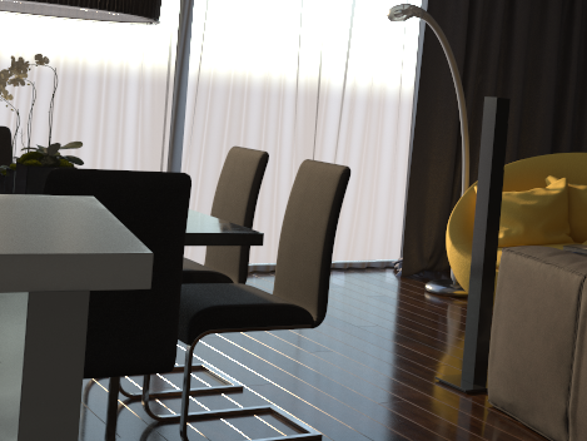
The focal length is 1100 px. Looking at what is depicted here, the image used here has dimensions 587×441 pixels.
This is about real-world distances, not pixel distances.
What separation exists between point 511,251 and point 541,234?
202 cm

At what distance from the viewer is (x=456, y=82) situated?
271 inches

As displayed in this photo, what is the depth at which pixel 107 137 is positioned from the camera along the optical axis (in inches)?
278

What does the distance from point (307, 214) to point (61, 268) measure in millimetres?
2840

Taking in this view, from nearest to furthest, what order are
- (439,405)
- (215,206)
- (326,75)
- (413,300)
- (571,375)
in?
(571,375), (439,405), (215,206), (413,300), (326,75)

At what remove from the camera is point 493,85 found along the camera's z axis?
805 cm

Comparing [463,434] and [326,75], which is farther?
[326,75]

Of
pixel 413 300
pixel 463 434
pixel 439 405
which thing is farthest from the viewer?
pixel 413 300

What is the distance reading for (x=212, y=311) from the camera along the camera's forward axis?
378 cm

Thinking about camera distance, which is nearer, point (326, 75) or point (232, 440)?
point (232, 440)

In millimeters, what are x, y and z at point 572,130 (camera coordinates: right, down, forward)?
(2225, -711, 8659)

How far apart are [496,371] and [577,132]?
470cm

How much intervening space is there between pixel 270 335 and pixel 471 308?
4.14ft

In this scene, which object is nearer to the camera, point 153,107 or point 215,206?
point 215,206

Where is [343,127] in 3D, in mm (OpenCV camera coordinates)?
(350, -659, 7887)

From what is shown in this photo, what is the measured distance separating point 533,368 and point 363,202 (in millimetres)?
4081

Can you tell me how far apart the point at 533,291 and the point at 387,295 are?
2970 mm

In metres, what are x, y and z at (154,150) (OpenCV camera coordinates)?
(-0.84, -0.44, 7.18)

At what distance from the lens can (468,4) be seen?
7783mm

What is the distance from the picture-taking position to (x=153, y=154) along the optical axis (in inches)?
283

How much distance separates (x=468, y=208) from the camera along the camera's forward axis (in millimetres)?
6694

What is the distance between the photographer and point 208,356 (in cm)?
521

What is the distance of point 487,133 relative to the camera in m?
4.73
